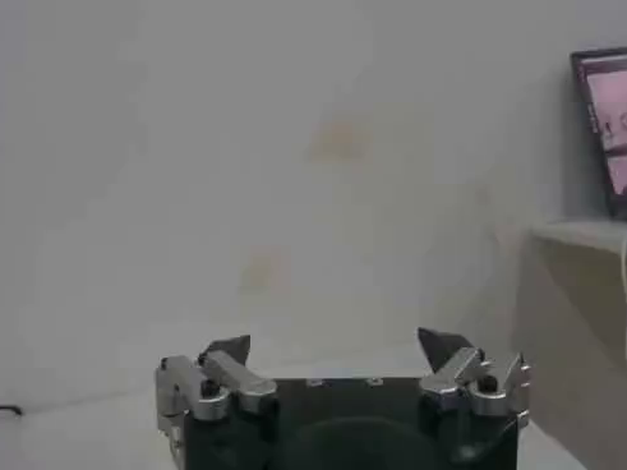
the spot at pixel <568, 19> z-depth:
0.63 m
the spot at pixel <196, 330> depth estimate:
0.60 m
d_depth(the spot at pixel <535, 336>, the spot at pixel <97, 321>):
0.10 m
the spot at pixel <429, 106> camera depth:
0.61 m
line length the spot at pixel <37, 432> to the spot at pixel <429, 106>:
0.69 m
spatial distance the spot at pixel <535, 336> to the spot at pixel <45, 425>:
0.74 m
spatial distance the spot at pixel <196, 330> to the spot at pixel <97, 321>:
0.14 m
